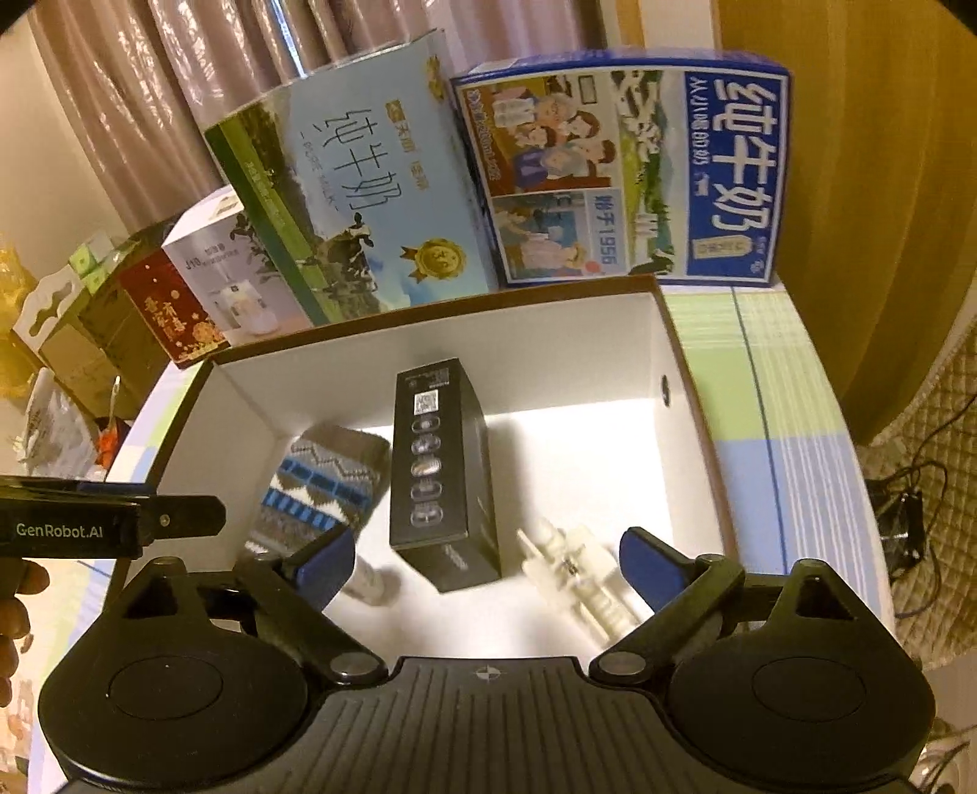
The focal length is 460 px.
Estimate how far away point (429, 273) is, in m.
0.41
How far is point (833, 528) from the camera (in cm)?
23.8
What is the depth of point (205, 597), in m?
0.07
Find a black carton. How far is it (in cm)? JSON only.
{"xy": [443, 513], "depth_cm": 23.0}
